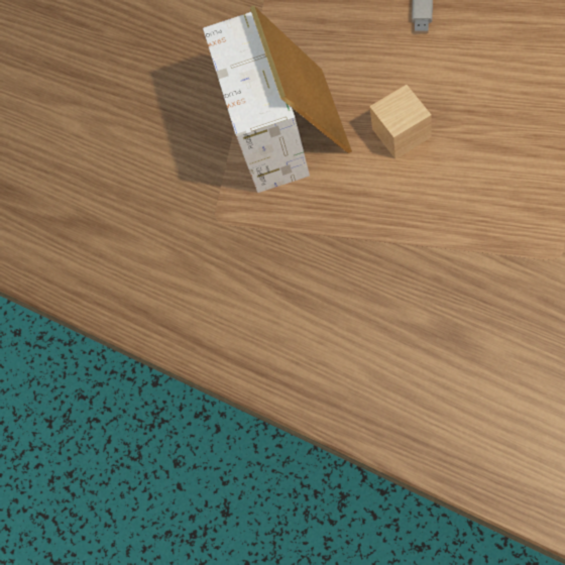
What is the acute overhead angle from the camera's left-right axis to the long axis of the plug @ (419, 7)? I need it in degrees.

85 degrees

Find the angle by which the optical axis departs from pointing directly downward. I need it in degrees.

23 degrees

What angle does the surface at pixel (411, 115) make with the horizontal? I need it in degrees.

0 degrees

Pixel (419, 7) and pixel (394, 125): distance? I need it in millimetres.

140 millimetres

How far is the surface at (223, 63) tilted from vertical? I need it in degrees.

90 degrees

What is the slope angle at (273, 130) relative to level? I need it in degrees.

90 degrees

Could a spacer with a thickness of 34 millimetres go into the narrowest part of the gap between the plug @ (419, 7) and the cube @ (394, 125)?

Yes

